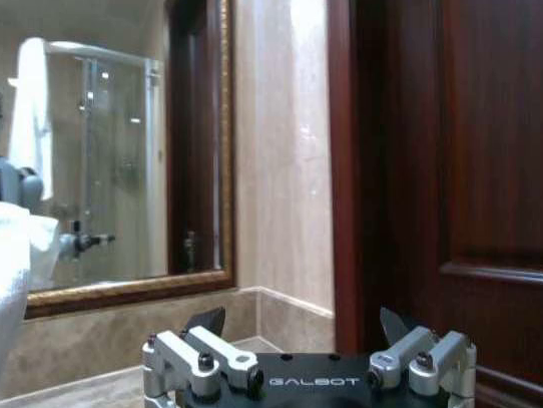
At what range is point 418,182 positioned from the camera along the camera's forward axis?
24.51 inches

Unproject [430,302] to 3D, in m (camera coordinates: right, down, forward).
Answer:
(0.301, 0.139, 0.594)

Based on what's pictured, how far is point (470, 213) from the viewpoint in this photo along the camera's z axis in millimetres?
539

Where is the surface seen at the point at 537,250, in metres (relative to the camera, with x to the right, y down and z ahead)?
(0.393, 0.051, 0.456)

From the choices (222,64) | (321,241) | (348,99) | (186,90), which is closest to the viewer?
(348,99)

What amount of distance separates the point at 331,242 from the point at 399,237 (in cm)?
14.1

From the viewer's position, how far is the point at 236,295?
93.7 cm

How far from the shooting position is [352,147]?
0.608 m

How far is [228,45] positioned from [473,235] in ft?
2.331

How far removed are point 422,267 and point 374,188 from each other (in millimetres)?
146

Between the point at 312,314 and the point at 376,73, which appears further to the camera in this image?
the point at 312,314

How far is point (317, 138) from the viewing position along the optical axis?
75.2 cm

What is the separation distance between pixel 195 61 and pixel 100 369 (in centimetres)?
134.4

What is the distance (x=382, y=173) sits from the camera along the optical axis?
2.066ft

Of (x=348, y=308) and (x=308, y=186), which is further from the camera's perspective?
(x=308, y=186)

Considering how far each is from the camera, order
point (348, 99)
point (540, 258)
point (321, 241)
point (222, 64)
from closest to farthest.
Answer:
1. point (540, 258)
2. point (348, 99)
3. point (321, 241)
4. point (222, 64)

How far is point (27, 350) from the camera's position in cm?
68.8

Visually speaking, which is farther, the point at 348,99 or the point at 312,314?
the point at 312,314

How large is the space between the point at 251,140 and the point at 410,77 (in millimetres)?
490

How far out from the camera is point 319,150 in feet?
2.438

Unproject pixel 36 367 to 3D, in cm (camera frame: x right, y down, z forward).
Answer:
(-48.9, 25.6, 69.5)

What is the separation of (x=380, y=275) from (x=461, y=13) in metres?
0.383

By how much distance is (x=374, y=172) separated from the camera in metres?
0.618
